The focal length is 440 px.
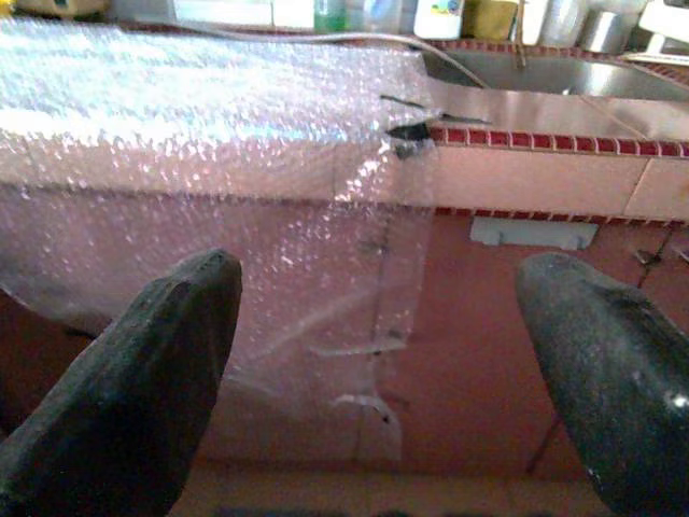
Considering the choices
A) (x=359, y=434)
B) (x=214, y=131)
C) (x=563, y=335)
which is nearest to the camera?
(x=563, y=335)

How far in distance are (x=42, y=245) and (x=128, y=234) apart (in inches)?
3.51

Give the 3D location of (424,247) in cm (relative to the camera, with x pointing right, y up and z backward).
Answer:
(8.5, 0.5, -43.6)

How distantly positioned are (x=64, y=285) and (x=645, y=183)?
62.0 cm

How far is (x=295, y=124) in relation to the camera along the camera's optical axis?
1.196 ft

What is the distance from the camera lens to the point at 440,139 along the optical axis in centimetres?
37.3

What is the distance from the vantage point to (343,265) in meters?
0.451

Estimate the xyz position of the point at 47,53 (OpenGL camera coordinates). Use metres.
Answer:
(-0.293, 0.200, -0.433)

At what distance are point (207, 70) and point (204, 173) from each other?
4.24 inches

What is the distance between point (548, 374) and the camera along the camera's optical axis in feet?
0.285

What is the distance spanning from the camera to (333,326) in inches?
20.15

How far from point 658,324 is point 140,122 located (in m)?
0.389

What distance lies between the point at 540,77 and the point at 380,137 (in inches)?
24.09

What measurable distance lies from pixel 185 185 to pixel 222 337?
0.341 m

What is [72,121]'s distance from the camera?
0.366m

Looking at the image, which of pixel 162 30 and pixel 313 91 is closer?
pixel 313 91

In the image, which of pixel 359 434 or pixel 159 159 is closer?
pixel 159 159

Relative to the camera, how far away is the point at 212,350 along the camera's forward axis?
0.082m

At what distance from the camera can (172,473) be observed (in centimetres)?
6.9

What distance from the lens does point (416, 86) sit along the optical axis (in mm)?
425

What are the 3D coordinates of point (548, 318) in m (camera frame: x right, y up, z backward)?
(0.042, -0.013, -0.086)

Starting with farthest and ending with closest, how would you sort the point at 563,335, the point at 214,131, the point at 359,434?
the point at 359,434 → the point at 214,131 → the point at 563,335

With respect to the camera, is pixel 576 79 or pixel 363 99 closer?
pixel 363 99
